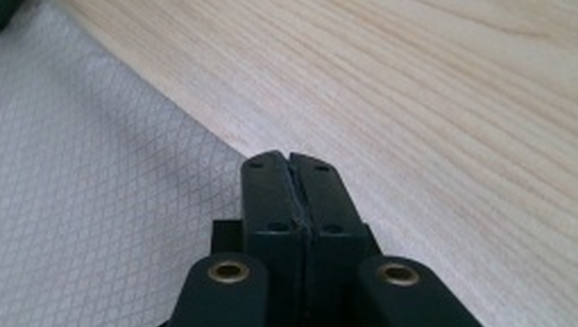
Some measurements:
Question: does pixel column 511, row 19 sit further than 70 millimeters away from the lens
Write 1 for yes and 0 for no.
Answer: 1

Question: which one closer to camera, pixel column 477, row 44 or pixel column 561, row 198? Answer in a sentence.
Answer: That's pixel column 561, row 198.

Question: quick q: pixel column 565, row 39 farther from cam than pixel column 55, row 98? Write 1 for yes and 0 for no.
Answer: 1

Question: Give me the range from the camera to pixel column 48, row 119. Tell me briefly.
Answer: Somewhere near 131 millimeters.

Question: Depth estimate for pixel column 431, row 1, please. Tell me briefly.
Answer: Somewhere near 178 millimeters.

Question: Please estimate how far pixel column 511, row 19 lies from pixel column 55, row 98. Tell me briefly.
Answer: Somewhere around 149 millimeters.

